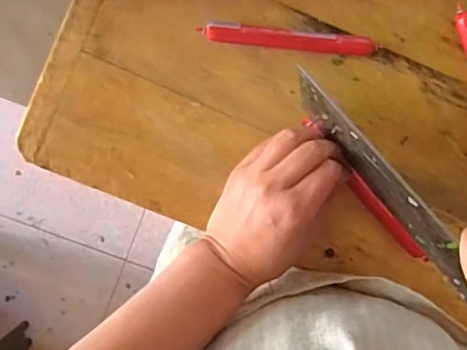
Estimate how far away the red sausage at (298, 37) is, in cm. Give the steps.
Endpoints: (200, 31), (375, 48)
Physical size ≈ 14.2 cm
Apparent size = sqrt((375 - 200)^2 + (48 - 31)^2) = 176 px
Focal length ≈ 530 px
Depth = focal length * physical size / apparent size = 530 * 14.2 / 176 = 42.8 cm
